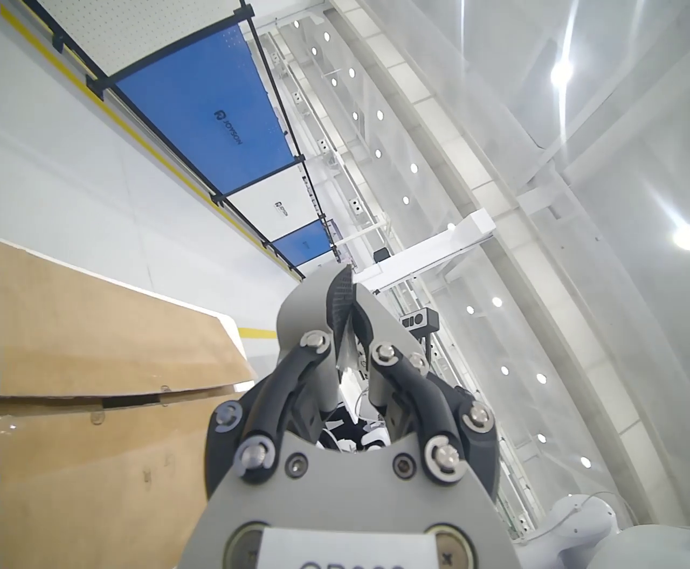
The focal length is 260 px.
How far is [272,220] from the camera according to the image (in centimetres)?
366.9

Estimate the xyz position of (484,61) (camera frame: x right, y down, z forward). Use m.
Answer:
(3.599, -6.147, 6.692)

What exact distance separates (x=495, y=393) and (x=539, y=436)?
193.3 centimetres

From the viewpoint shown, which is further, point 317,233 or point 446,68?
point 446,68

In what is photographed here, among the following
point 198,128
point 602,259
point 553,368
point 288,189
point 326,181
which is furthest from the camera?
point 326,181

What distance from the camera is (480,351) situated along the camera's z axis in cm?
931.2

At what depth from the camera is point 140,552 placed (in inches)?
5.68

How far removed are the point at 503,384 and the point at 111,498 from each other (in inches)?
429.22

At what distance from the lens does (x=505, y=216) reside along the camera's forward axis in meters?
7.303

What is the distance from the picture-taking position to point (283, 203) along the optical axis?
135.29 inches

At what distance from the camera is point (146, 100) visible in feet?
5.700

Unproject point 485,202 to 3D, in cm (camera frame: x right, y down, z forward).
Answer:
(386.4, -237.5, 743.6)

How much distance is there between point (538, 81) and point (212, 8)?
7631 millimetres

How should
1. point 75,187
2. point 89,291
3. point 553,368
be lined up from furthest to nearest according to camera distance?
point 553,368, point 75,187, point 89,291

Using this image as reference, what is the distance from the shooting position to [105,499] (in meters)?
0.141

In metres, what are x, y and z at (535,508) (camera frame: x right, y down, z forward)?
(5.967, 7.417, 7.780)

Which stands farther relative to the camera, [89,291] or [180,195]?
[180,195]

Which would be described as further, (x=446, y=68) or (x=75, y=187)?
(x=446, y=68)

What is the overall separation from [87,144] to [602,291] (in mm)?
9302

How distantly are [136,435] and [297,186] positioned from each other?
3418mm

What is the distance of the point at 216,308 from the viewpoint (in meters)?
1.877

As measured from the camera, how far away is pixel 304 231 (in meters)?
4.355

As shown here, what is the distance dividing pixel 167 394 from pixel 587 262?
881.2 cm
